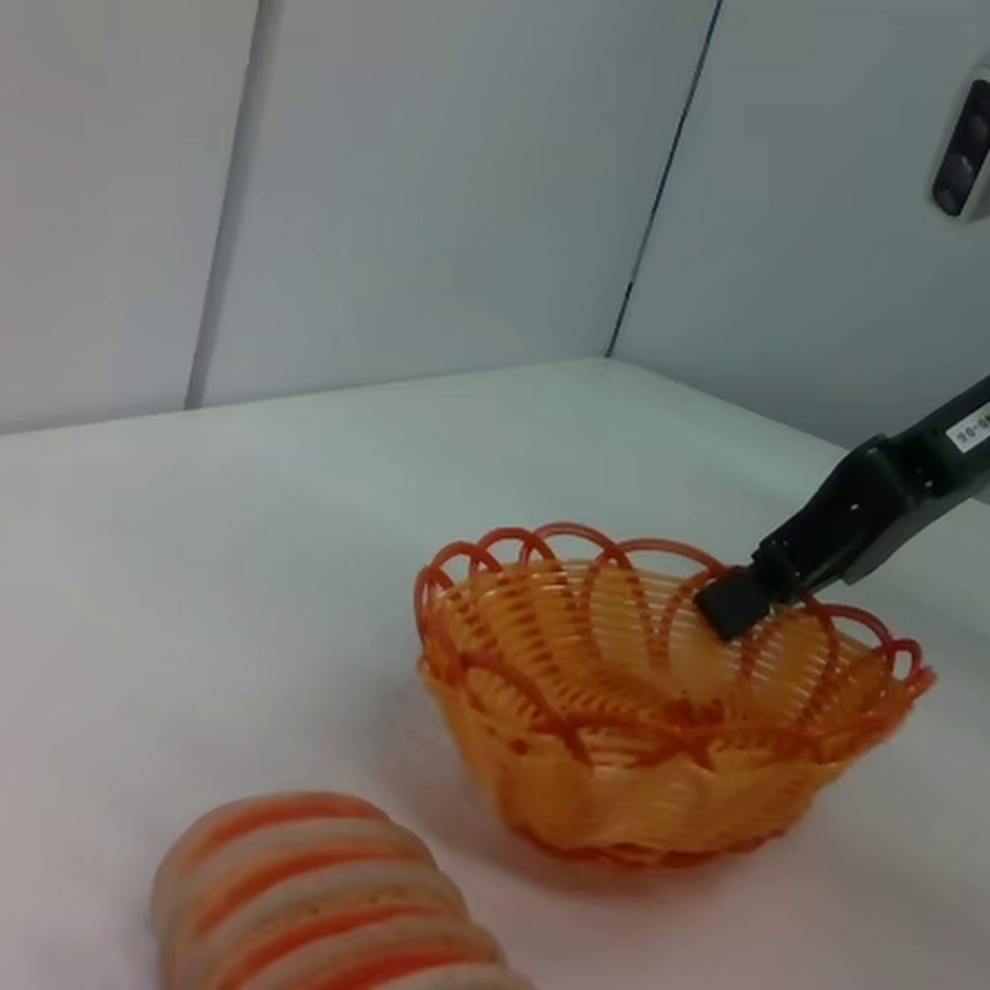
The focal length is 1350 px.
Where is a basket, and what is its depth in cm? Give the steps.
Location: (630, 739)
Edges: (420, 663), (873, 745)
Size in pixels = √((873 - 420)² + (745 - 663)²) = 460 px
Real size ≈ 12.3 cm
Distance = focal length × real size / size in pixels = 1350 × 12.3 / 460 = 36.1 cm
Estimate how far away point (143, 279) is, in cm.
56.2
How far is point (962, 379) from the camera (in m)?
0.84
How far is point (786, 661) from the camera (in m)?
0.42
